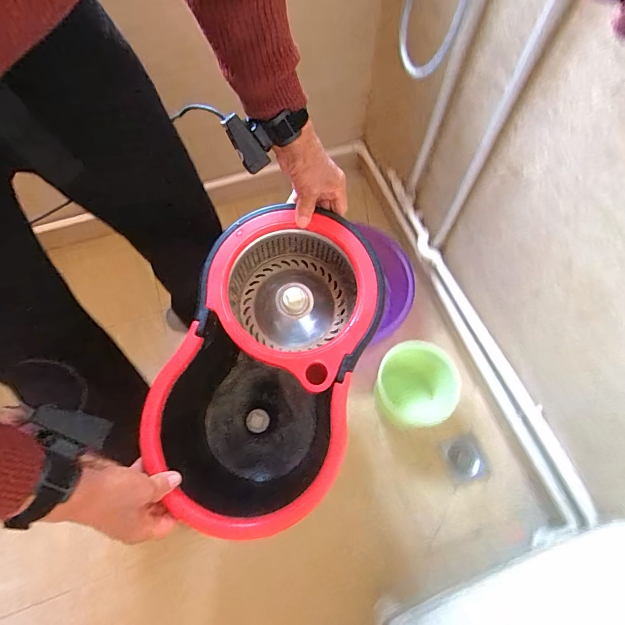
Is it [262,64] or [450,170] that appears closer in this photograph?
[262,64]

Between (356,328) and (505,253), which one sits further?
(505,253)

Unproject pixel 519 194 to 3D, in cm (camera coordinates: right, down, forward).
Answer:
(36.4, -20.7, 65.8)

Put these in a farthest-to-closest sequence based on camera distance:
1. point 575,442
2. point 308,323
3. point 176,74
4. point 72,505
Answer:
point 176,74
point 575,442
point 308,323
point 72,505

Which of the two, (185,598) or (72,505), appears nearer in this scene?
(72,505)

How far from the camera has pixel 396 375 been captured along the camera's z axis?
1071 mm

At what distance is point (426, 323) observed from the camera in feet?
3.679

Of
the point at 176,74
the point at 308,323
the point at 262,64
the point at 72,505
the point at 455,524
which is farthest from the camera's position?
the point at 455,524

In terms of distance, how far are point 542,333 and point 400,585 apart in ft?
1.863

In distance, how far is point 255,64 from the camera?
38.5 centimetres

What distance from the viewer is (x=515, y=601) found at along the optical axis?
692 millimetres

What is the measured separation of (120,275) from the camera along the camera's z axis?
1084 millimetres

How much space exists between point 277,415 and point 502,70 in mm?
674

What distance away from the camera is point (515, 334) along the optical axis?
77.5 cm

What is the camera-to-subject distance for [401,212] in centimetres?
105.6

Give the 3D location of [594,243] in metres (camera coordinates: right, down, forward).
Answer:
(0.406, -0.100, 0.539)

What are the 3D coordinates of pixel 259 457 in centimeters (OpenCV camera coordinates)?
(-9.2, 25.1, 65.0)

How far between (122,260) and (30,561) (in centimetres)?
75.0

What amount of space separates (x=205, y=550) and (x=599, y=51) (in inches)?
42.52

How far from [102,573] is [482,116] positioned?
117.1cm

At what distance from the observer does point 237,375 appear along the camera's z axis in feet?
2.277

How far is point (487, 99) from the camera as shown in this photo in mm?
641

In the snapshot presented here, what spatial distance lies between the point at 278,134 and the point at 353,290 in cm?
27.0
